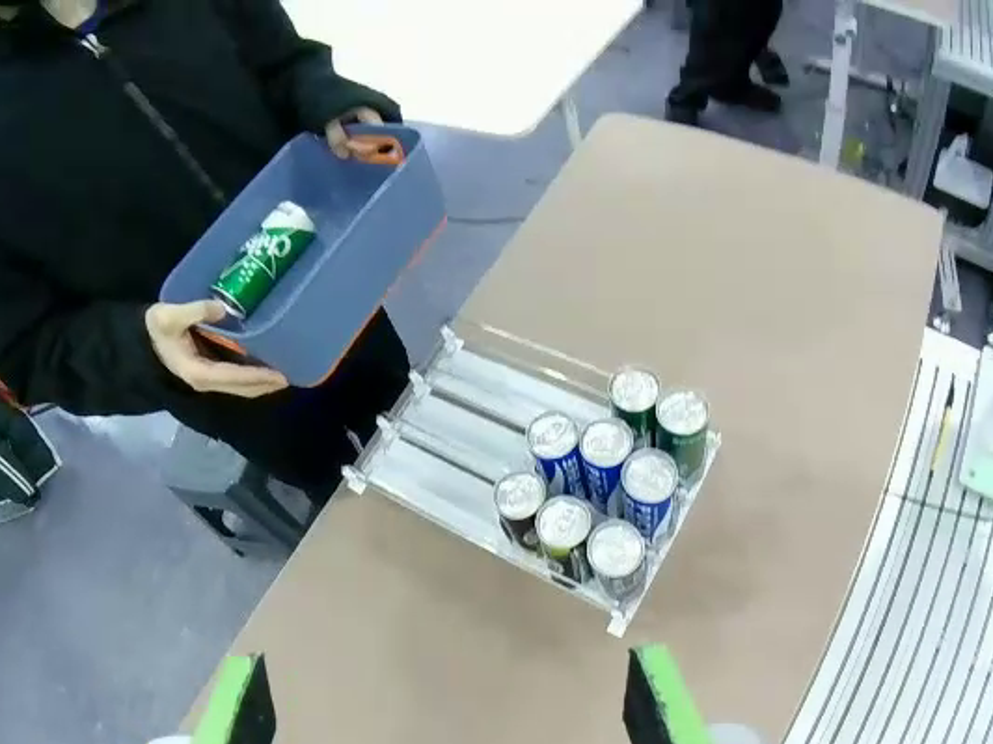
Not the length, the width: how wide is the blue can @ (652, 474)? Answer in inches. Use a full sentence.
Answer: Side to side, the width of the blue can @ (652, 474) is about 1.9 in.
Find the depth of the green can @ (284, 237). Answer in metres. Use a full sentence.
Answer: The green can @ (284, 237) is at a depth of 0.672 m.
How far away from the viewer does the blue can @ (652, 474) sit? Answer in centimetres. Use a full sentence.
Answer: Seen from the camera, the blue can @ (652, 474) lies at a depth of 58.8 cm.
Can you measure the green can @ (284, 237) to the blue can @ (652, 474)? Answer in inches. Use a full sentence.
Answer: Between the green can @ (284, 237) and the blue can @ (652, 474), the distance is 17.5 in.
